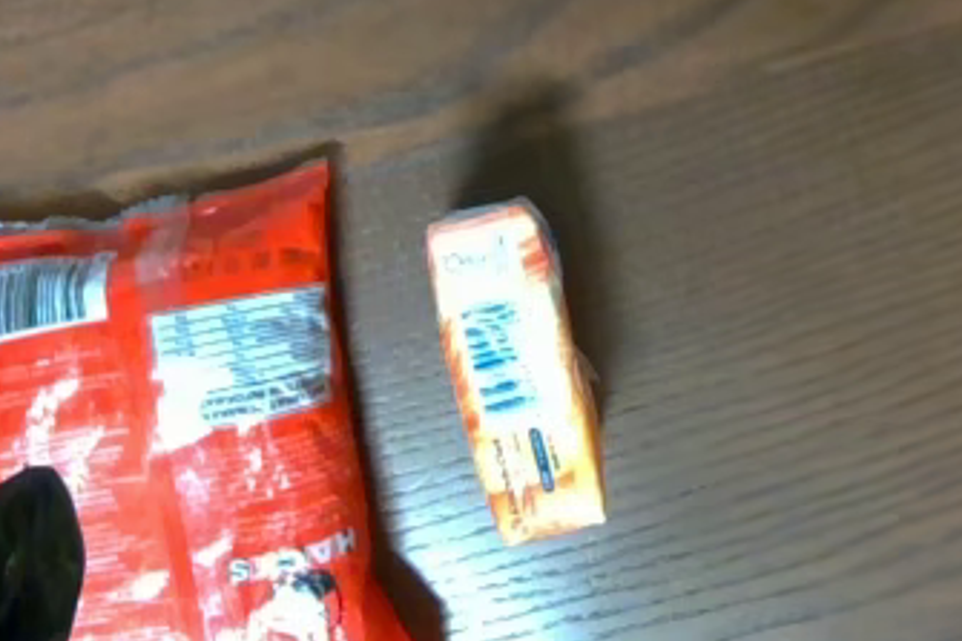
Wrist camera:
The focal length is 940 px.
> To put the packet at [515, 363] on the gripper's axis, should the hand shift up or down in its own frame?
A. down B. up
A.
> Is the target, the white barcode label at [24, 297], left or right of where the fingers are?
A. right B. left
B.
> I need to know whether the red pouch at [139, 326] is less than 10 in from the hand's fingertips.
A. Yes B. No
A.
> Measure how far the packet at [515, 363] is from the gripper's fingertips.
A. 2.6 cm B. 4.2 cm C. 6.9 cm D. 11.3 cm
D.
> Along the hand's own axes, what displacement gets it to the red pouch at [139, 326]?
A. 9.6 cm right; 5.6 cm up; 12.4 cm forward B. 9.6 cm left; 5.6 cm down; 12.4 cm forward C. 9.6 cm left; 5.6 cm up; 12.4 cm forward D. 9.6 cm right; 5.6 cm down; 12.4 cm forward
B.
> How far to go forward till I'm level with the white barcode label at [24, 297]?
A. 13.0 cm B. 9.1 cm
A.
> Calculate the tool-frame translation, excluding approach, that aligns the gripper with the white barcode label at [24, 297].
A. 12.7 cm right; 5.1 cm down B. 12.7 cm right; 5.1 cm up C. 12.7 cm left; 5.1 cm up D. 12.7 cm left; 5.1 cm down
D.
